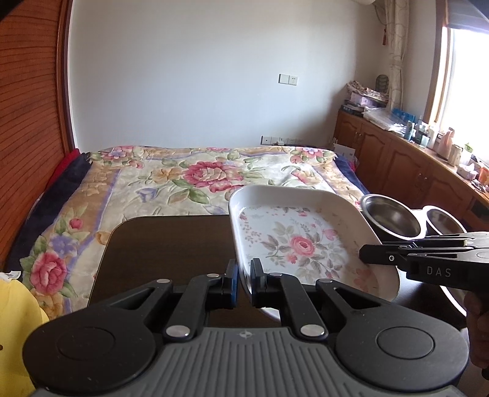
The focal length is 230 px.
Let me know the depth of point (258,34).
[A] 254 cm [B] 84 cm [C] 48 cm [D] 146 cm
[D] 146 cm
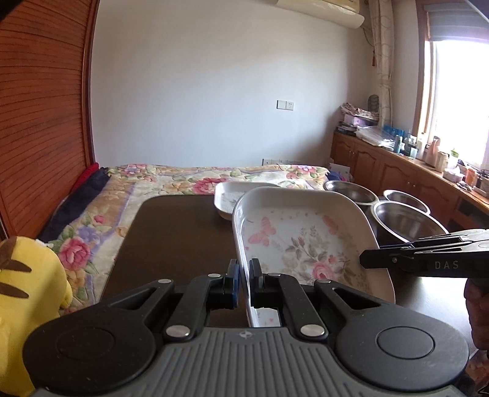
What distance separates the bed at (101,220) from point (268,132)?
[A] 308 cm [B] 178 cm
[B] 178 cm
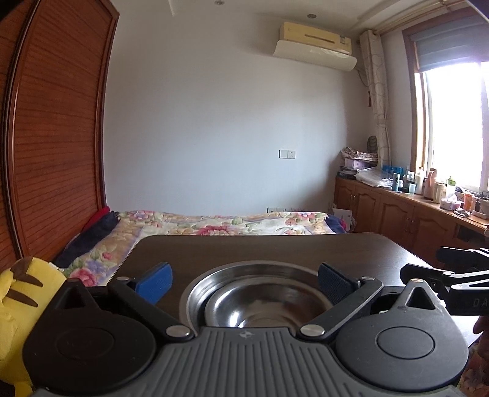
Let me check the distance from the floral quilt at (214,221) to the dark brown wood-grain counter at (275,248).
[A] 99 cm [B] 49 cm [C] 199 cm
[A] 99 cm
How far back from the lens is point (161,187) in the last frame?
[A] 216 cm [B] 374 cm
[A] 216 cm
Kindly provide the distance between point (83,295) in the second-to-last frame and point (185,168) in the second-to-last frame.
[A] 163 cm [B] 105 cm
[B] 105 cm
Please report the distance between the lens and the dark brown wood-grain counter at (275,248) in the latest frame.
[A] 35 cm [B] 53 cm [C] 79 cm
[B] 53 cm
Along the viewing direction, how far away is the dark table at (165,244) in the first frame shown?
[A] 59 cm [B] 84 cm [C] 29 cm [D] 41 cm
[C] 29 cm
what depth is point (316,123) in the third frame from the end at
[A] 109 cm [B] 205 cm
[B] 205 cm
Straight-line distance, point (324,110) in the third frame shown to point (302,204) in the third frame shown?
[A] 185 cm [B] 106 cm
[B] 106 cm
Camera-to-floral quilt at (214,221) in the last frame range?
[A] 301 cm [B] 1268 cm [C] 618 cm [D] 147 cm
[D] 147 cm
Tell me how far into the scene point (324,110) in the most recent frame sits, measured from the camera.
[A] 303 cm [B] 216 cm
[B] 216 cm
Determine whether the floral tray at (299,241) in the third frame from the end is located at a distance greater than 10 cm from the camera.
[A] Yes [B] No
[A] Yes
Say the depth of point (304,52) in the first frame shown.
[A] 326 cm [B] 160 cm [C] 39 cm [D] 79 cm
[B] 160 cm
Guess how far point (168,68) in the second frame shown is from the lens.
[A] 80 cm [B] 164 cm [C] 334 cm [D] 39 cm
[B] 164 cm
